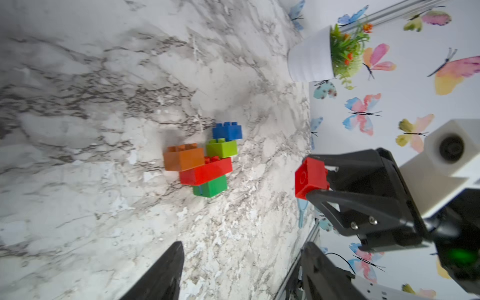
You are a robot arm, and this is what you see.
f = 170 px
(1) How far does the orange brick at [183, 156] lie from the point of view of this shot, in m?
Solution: Around 0.173 m.
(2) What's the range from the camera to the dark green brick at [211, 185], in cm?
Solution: Around 20.6 cm.
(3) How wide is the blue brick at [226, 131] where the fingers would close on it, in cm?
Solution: Around 2.6 cm.
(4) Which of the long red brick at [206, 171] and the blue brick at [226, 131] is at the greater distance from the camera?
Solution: The blue brick.
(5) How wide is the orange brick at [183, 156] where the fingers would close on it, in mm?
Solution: Around 26 mm.
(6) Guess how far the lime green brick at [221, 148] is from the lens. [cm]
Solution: Around 22.1 cm.
